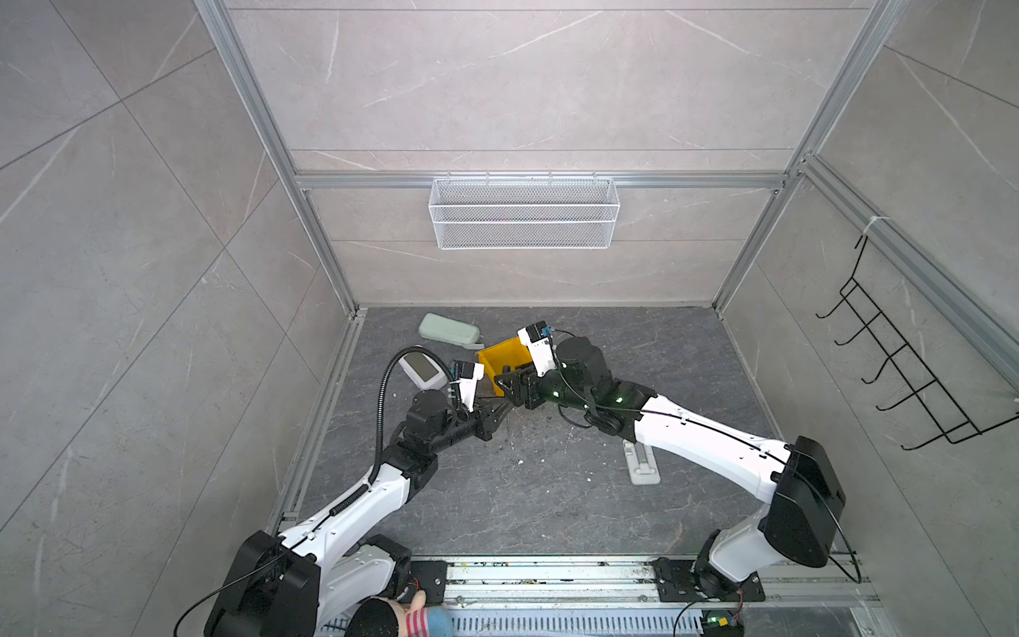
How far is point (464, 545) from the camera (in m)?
0.796
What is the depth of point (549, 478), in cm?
88.4
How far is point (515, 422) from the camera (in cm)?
97.6
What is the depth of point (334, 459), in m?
0.917
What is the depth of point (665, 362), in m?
1.101
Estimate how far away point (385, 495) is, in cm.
54.7
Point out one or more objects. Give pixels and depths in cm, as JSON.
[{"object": "pale green pouch", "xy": [452, 330], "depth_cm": 113.1}]
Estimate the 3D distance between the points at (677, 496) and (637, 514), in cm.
10.6
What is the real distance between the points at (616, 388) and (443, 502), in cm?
48.7
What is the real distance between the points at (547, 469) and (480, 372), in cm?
32.6
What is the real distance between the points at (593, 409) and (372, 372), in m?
0.713
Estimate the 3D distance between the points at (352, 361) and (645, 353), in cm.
84.2
